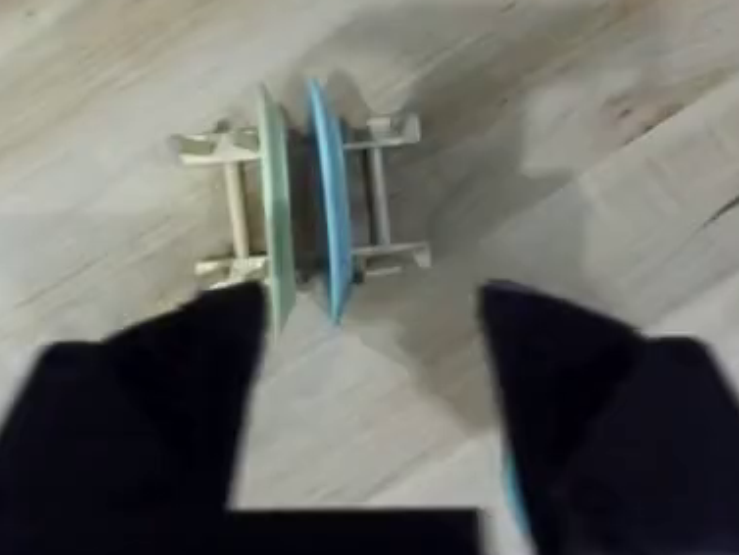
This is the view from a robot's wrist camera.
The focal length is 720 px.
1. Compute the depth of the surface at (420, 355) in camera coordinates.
40.0 cm
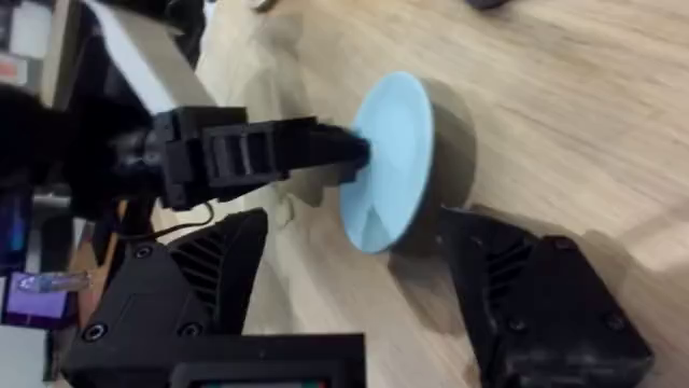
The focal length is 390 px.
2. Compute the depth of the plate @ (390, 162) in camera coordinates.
24.5 cm
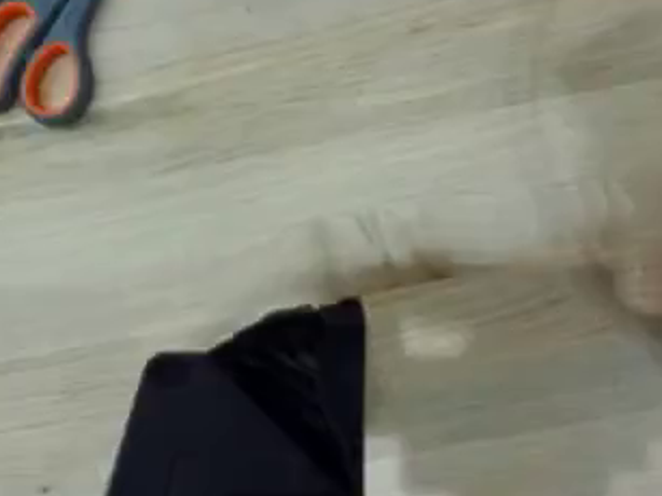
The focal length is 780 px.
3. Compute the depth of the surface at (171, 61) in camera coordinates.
47.1 cm
